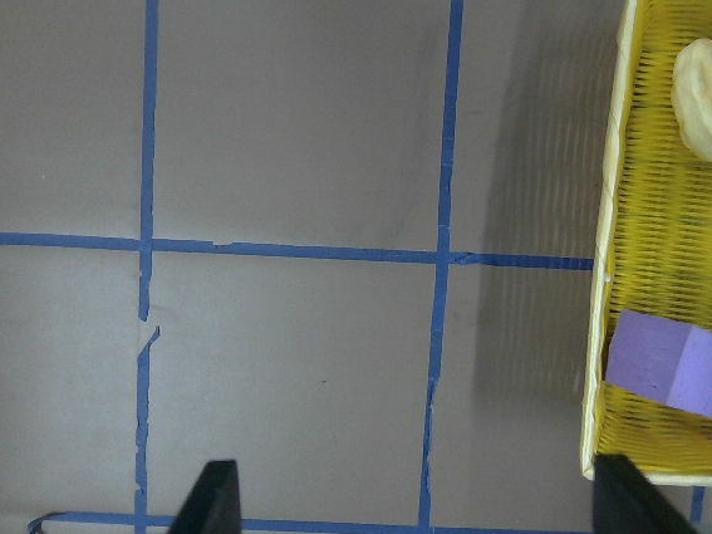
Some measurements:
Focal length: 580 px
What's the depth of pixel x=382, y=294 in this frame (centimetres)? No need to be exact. 48 centimetres
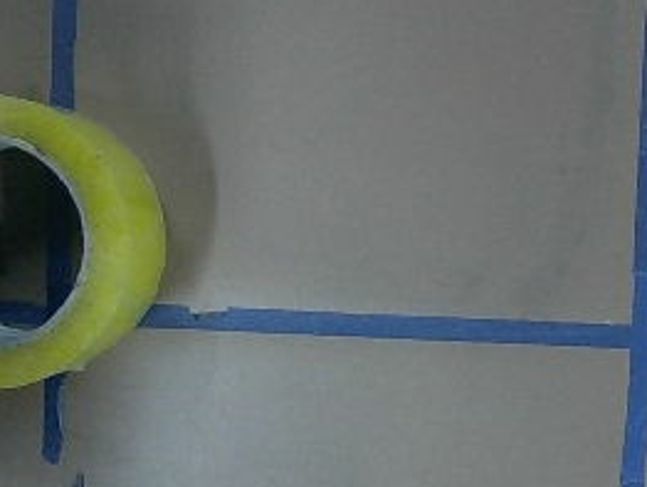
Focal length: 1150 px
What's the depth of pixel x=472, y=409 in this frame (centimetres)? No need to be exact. 47 centimetres
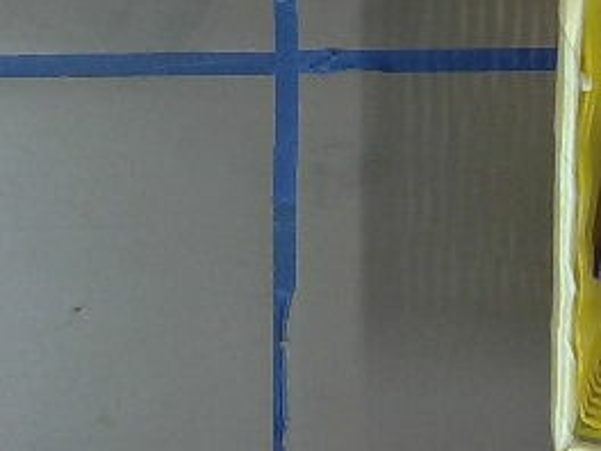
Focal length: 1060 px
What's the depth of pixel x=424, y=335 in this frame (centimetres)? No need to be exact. 48 centimetres
